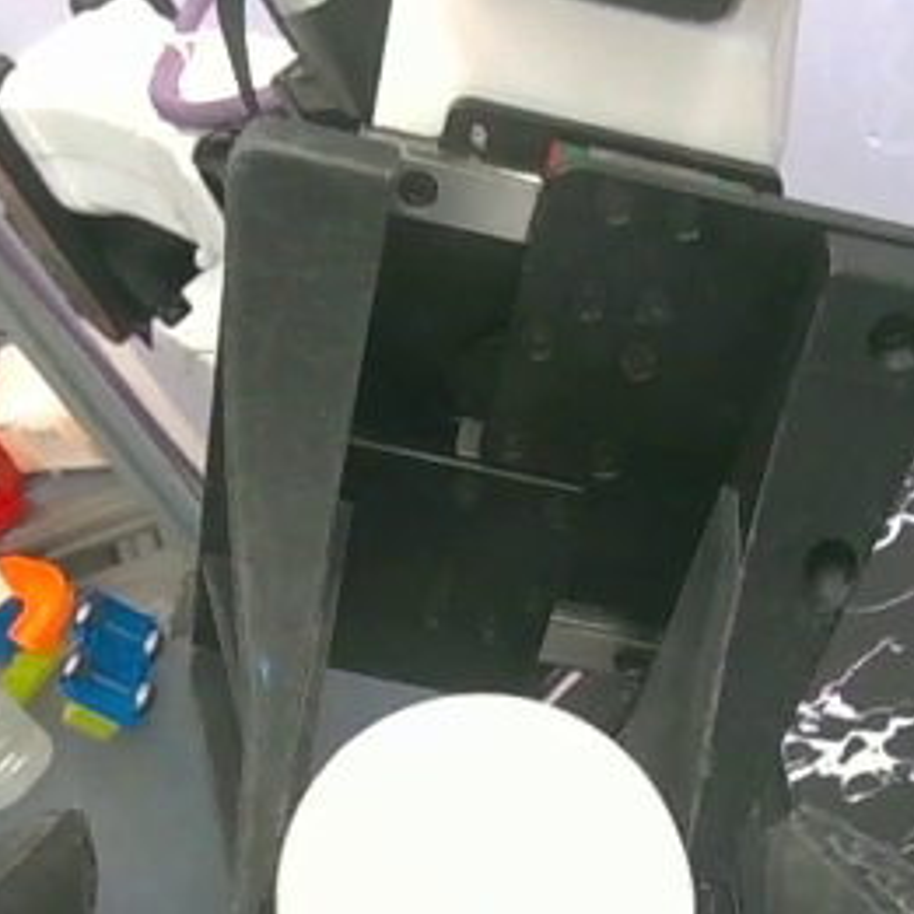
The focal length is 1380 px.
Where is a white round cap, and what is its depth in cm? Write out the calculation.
Position in the image: (488, 884)
Edge pixels: (278, 905), (695, 905)
Size in pixels = 695 - 278 = 417 px
Physical size ≈ 4.5 cm
Distance = focal length · physical size / size in pixels = 1380 · 4.5 / 417 = 14.9 cm
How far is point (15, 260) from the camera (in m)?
0.774
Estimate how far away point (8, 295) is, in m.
0.777
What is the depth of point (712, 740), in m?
0.192
